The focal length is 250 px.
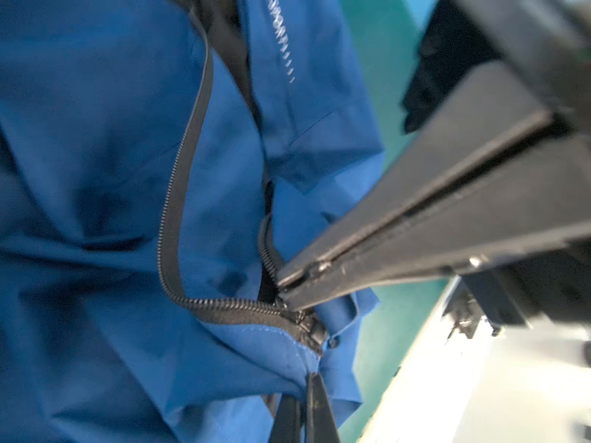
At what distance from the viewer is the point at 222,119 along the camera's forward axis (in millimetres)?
214

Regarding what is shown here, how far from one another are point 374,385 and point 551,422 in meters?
0.479

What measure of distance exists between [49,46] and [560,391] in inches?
36.55

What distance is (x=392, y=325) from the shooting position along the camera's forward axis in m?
0.334

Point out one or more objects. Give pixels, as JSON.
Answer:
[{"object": "slider", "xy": [310, 329]}, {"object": "zipper", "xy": [178, 192]}]

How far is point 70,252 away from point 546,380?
79.3cm

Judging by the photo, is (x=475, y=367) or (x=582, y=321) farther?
(x=475, y=367)

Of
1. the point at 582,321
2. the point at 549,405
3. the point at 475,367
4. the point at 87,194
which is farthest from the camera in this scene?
the point at 549,405

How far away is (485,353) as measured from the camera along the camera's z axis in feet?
1.347

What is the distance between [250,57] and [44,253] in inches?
9.61

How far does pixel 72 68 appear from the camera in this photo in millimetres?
203

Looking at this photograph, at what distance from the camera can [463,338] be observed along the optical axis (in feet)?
1.292

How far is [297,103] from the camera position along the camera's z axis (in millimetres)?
300

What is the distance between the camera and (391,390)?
0.308 metres

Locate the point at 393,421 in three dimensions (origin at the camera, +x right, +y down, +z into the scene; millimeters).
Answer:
(127, 241, 298)

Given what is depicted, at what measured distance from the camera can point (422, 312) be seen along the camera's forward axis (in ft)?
1.199

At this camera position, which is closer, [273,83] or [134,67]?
[134,67]

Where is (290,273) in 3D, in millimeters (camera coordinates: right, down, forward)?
(-2, 20, 99)
